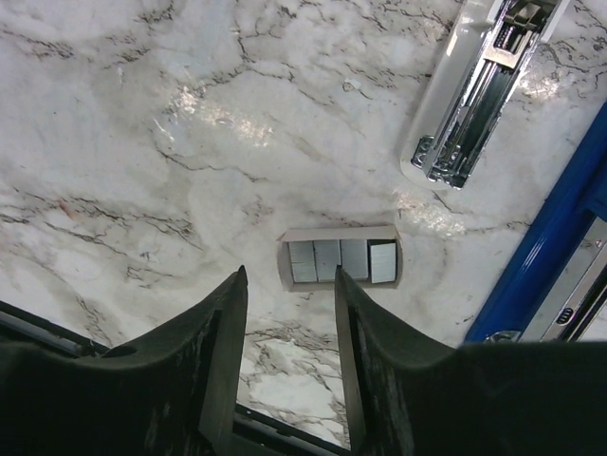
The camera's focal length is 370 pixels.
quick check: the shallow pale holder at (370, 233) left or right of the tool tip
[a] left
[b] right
[b] right

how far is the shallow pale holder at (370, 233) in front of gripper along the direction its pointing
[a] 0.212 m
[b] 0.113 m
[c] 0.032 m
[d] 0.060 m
[c] 0.032 m

